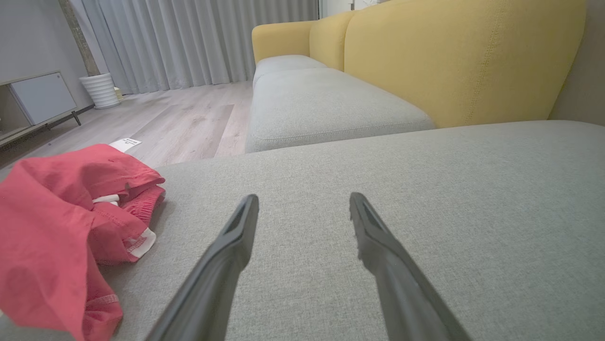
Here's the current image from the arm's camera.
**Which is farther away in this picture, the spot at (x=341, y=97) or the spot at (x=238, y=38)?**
The spot at (x=238, y=38) is the more distant one.

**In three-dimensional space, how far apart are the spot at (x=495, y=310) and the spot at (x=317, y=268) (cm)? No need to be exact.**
Roughly 15 cm.

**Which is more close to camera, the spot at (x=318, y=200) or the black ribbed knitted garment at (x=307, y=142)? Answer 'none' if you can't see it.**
none

